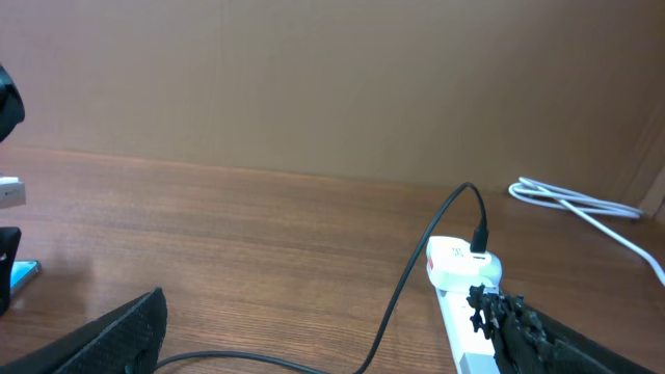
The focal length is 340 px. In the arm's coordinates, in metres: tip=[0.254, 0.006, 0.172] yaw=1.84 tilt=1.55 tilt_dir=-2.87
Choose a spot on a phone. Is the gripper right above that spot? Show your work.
Phone: pixel (26, 268)
Spot straight below the gripper: below the picture
Offset right in the picture ≈ -0.299 m
Offset up in the picture ≈ 0.202 m
Picture right, in the arm's axes = (cos(yaw), sin(yaw)) = (cos(1.84), sin(1.84)) = (-0.266, 0.964)
Picture up, in the arm's axes = (-sin(yaw), cos(yaw)) = (-0.964, -0.266)
Move = offset right × picture right + offset up × picture up = -0.299 × (-0.266, 0.964) + 0.202 × (-0.964, -0.266) = (-0.115, -0.342) m
New position = tip + move = (0.254, 0.006) + (-0.115, -0.342) = (0.139, -0.336) m
Length of the move = √((-0.115)² + (-0.342)²) = 0.361 m
Lined up (within 0.02 m)? 0.361 ≥ 0.02, so no
